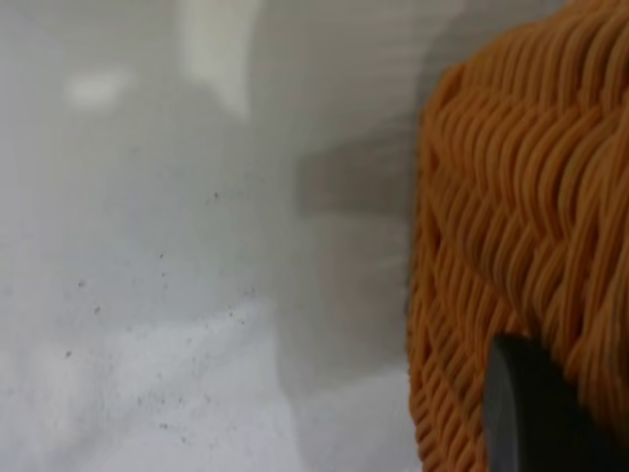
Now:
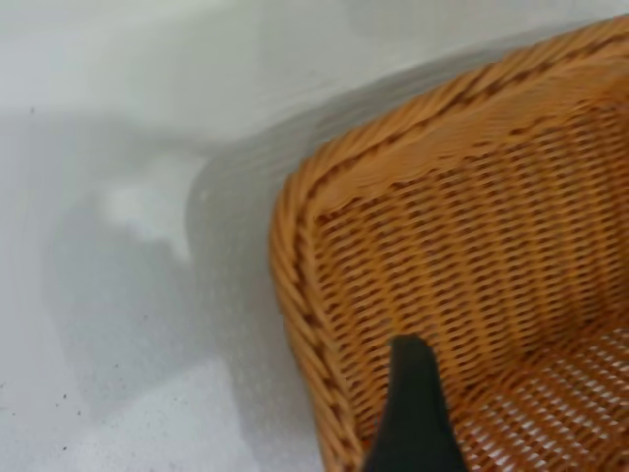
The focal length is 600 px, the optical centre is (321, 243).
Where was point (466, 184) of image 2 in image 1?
out of view
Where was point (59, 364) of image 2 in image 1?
[76, 233]
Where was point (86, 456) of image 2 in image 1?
[93, 361]
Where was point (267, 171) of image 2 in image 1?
[419, 17]
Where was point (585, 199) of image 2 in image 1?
out of view
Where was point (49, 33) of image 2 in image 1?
out of view
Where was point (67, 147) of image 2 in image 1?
out of view
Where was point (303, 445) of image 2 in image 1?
[361, 391]
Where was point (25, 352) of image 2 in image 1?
[28, 206]
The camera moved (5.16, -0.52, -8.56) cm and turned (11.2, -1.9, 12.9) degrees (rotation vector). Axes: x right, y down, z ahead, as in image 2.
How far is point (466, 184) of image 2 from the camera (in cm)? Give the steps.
In image 1: out of view, so can't triangulate
Estimated depth ≈ 32.3 cm
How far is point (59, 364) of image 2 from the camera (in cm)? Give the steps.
In image 1: (76, 233)
Lens distortion: small
Without the rotation = (76, 233) rotated by (-11.2, 1.9, -12.9) degrees = (110, 404)
Disparity in x = 110 − 59 = 51 px
Pixels from centre = 110 − 321 = -211 px
Depth = (focal length × move right − pixels from centre × move ahead) / disparity = (600 × 5.16 − (-211) × (-8.56)) / 51 = (3096 − 1806.16) / 51 = 1289.84 / 51 = 25.3 cm
